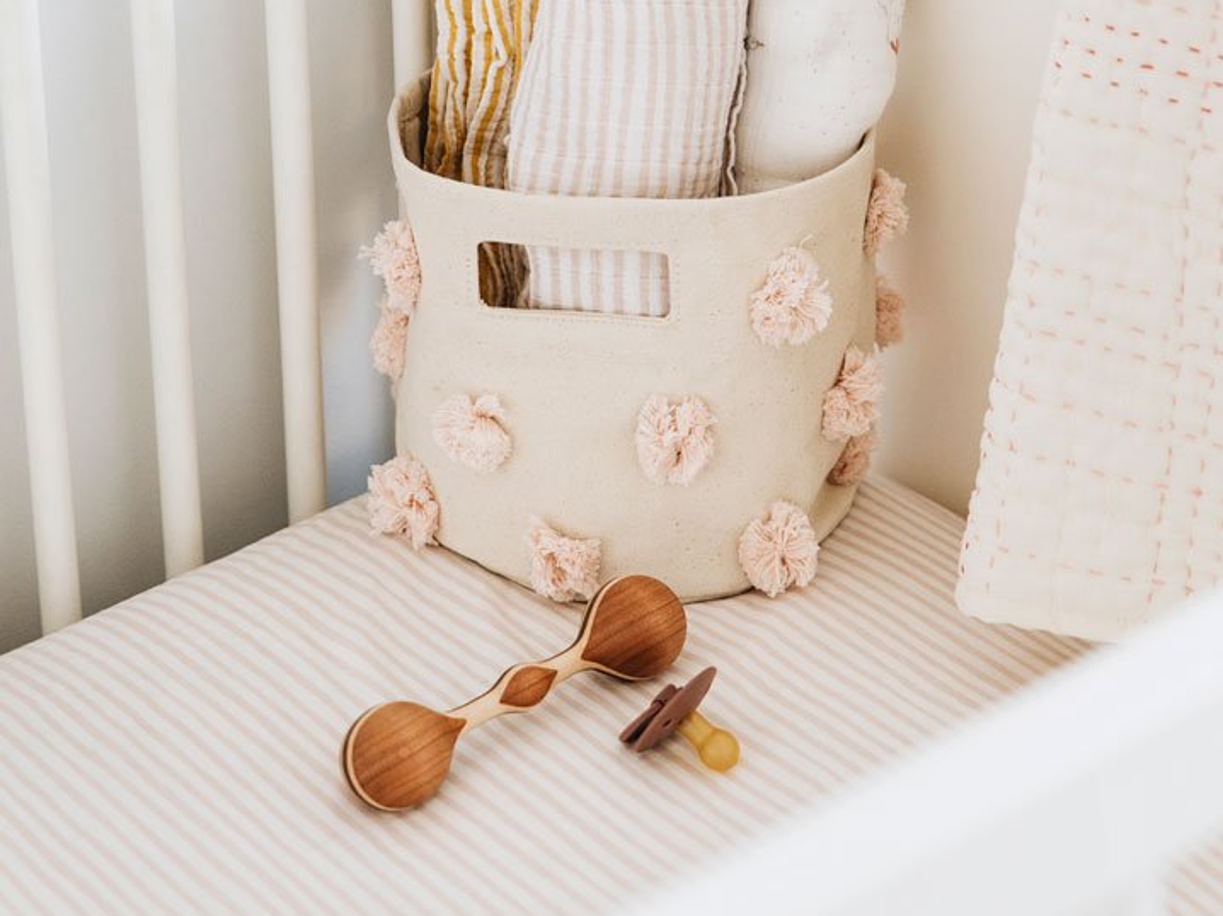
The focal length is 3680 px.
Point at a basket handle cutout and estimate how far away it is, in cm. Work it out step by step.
Position in the image: (574, 281)
Edge pixels: (477, 273), (671, 286)
Span in the image = √((671 - 477)² + (286 - 273)²) = 194 px
True span ≈ 8.4 cm
Distance = focal length × true span / span in the image = 3680 × 8.4 / 194 = 159.3 cm
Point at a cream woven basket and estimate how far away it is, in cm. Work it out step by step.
Position in the image: (625, 368)
Edge pixels: (409, 348), (833, 382)
Span in the image = √((833 - 409)² + (382 - 348)²) = 425 px
True span ≈ 18.5 cm
Distance = focal length × true span / span in the image = 3680 × 18.5 / 425 = 160.2 cm
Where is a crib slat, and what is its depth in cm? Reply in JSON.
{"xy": [162, 140], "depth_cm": 158.9}
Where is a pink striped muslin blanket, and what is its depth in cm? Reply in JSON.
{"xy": [631, 67], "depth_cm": 155.9}
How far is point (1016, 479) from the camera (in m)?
1.519
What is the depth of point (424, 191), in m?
1.586
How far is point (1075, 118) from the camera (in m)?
1.471
